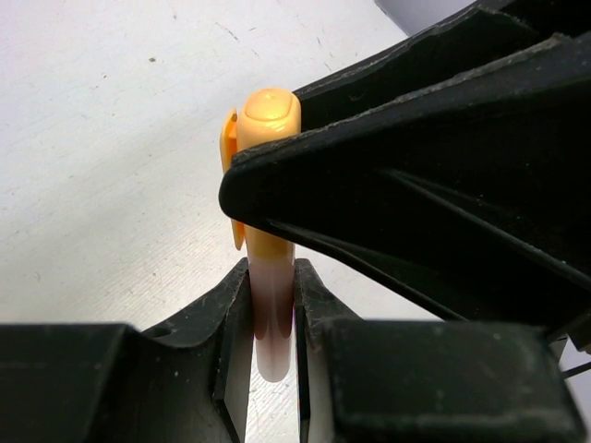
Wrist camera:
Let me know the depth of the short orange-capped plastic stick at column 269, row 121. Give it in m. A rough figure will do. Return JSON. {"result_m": 0.08}
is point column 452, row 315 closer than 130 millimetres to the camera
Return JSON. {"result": true}
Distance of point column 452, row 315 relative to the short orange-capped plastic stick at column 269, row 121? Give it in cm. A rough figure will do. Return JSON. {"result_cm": 6}
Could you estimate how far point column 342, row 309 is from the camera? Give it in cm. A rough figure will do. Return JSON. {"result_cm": 9}
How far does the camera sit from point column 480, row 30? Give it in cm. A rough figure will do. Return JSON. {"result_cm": 8}
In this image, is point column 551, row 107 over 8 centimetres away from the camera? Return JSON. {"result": false}
